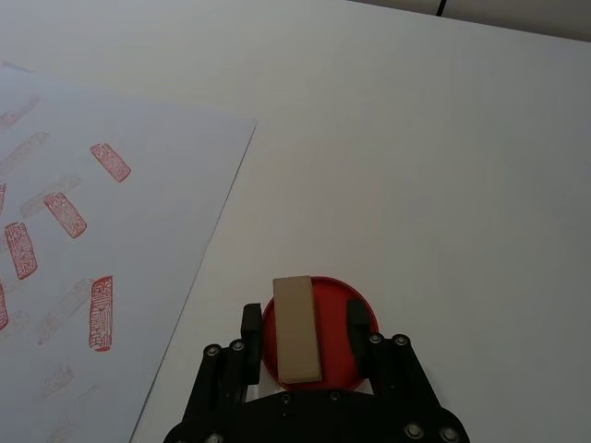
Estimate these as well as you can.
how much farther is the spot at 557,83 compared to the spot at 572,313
5.8 cm
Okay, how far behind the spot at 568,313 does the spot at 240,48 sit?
8.3 cm
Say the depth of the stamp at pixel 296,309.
16.1 cm
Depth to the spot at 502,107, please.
25.4 cm
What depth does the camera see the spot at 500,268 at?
21.3 cm
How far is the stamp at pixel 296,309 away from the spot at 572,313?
16.1 cm
